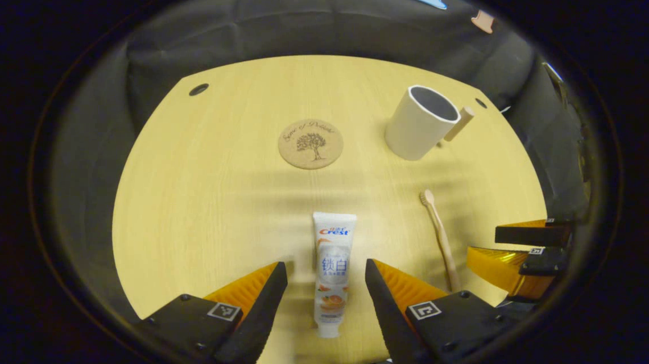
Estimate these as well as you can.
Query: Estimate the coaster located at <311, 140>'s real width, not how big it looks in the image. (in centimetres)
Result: About 10.4 centimetres
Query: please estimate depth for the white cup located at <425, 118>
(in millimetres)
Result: About 201 millimetres
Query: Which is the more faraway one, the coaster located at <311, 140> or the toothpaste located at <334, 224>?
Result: The coaster
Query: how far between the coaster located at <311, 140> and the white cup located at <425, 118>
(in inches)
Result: About 7.0 inches
